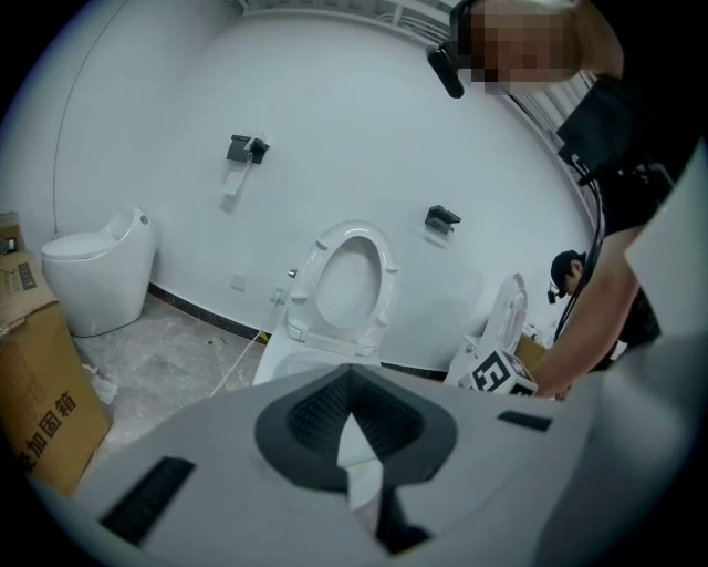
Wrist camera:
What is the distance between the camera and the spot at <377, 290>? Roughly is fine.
Close to 57 centimeters.
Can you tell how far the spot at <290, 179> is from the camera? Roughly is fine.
I'd estimate 76 centimeters.
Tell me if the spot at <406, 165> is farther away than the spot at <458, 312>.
no
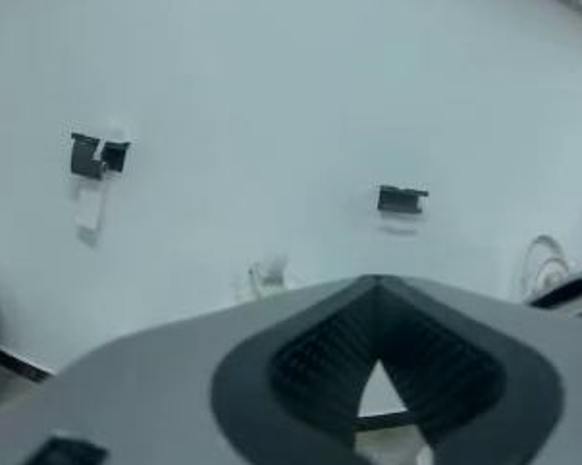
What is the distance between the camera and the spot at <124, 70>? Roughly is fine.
Close to 99 centimeters.
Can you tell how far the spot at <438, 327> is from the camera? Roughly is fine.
I'd estimate 8 centimeters.
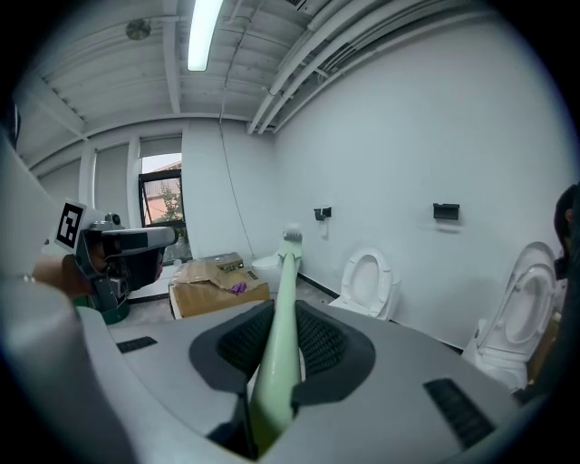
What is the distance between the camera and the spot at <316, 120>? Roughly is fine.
Close to 136 centimeters.
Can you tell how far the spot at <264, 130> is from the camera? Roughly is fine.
I'd estimate 193 centimeters.
